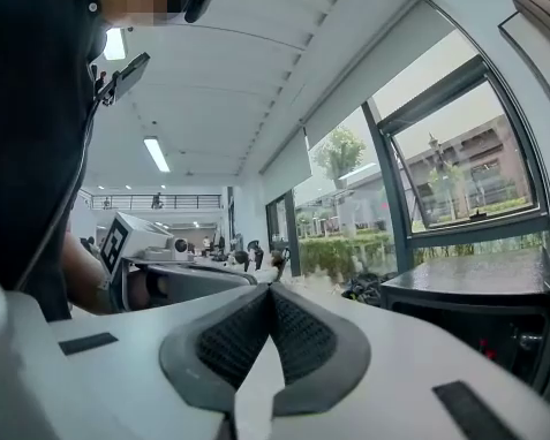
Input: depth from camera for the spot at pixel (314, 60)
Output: 1165 millimetres
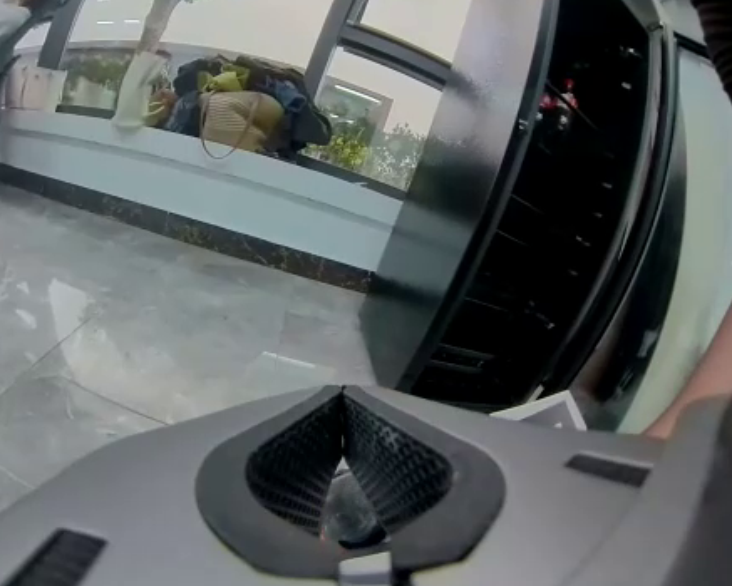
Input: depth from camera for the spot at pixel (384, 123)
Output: 1006 millimetres
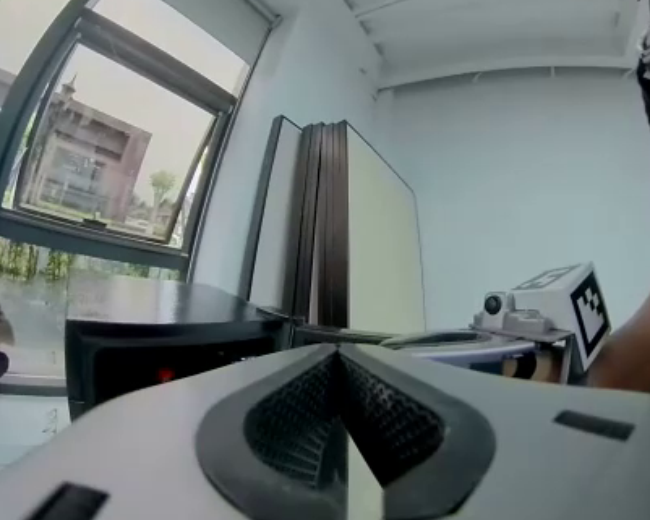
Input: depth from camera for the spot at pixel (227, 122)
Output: 1100 millimetres
